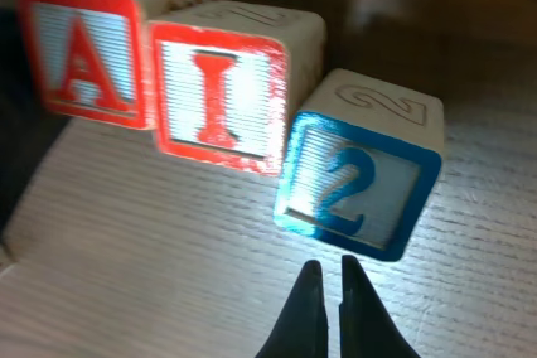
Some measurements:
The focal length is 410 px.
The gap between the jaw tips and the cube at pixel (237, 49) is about 2 inches.
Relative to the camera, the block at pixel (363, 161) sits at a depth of 3 inches.
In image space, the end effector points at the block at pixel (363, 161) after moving up.
